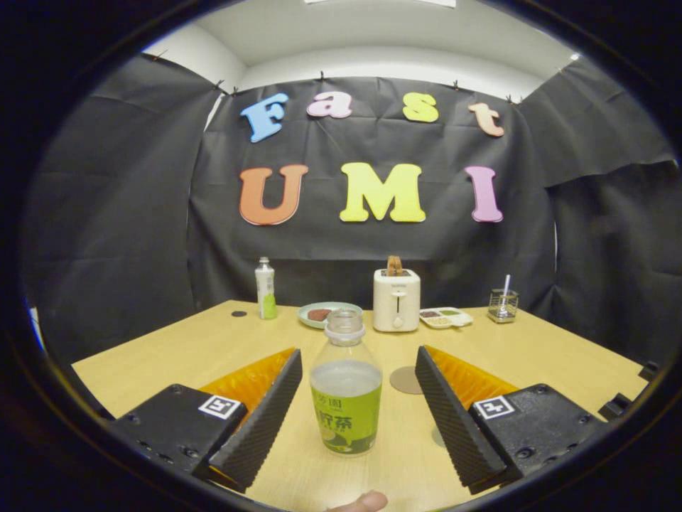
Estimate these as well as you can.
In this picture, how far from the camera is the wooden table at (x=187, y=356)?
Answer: 13.4 inches.
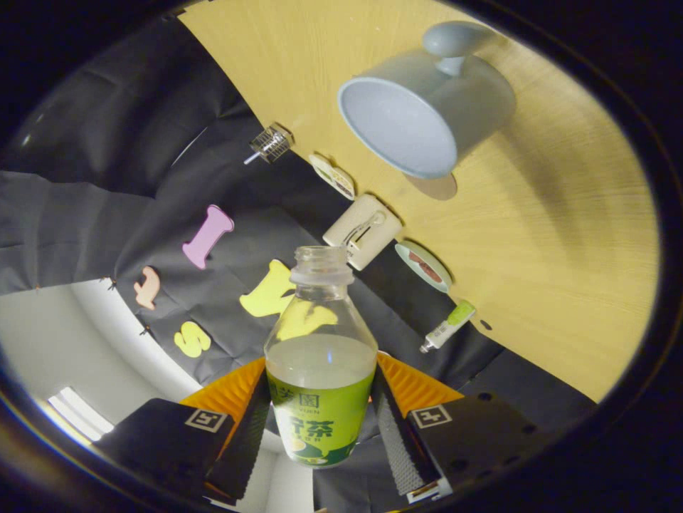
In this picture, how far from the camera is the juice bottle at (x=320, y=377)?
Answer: 3.3 inches.
